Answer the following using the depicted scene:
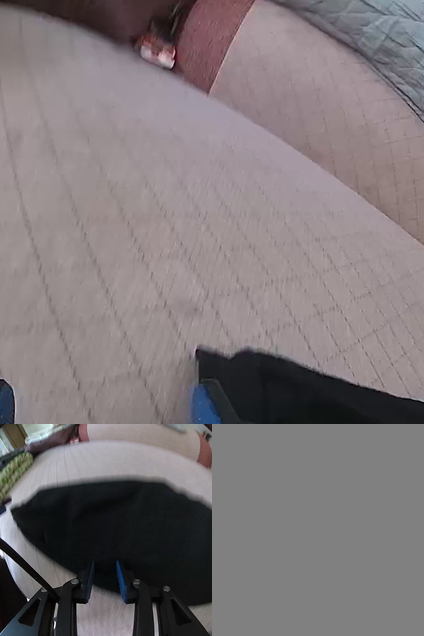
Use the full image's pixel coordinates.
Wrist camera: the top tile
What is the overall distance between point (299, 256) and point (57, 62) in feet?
1.14

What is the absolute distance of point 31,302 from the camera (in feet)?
0.57

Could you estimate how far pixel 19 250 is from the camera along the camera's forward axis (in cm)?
19.6

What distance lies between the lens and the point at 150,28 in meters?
0.58

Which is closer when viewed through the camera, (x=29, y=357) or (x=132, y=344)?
(x=29, y=357)

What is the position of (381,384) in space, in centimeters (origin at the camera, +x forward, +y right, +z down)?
(27.9, 14.4, 12.7)

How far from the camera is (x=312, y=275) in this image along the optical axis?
1.104ft

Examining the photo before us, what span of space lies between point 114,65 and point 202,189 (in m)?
0.27

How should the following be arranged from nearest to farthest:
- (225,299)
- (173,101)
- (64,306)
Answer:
1. (64,306)
2. (225,299)
3. (173,101)

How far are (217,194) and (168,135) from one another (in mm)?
92

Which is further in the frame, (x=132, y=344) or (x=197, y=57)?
(x=197, y=57)

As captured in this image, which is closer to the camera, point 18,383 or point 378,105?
point 18,383

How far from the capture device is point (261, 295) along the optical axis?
0.914ft

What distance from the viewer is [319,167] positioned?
59.1 cm

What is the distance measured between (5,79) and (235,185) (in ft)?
0.82

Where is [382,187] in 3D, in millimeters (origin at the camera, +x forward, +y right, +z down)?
(634, 292, -51)

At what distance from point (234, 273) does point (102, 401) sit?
0.476ft

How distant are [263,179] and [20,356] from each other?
0.33 meters

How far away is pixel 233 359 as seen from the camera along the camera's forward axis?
0.692 feet

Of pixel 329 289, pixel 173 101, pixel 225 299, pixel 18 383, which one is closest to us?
pixel 18 383

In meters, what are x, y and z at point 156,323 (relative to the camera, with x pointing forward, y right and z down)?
(0.208, -0.029, 0.060)

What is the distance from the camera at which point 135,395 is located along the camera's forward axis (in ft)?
0.55

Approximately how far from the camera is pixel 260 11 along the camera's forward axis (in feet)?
1.95
